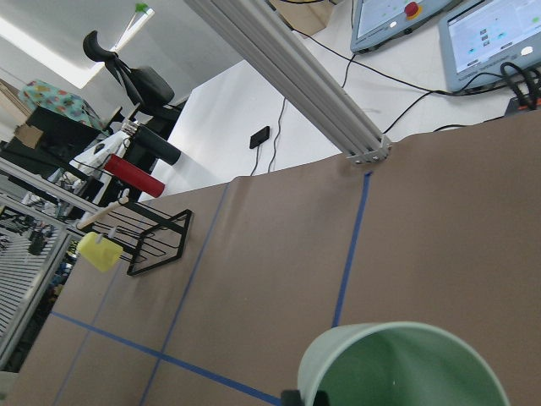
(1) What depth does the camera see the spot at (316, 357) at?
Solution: About 0.19 meters
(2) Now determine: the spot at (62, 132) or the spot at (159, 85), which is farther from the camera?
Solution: The spot at (159, 85)
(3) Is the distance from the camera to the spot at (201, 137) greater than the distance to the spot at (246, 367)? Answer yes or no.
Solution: Yes
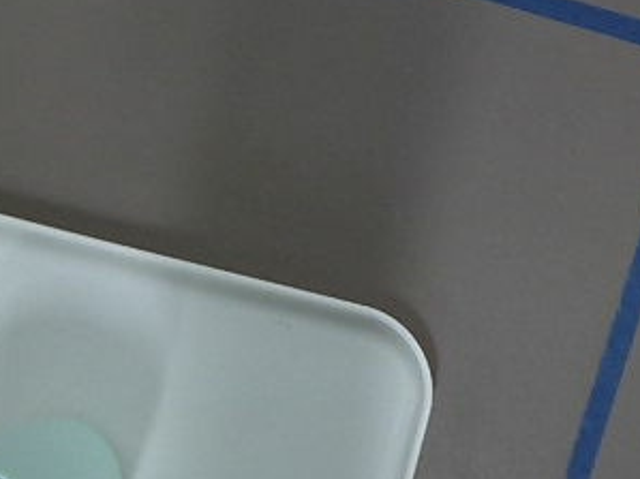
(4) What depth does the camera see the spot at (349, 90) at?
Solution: About 0.40 meters
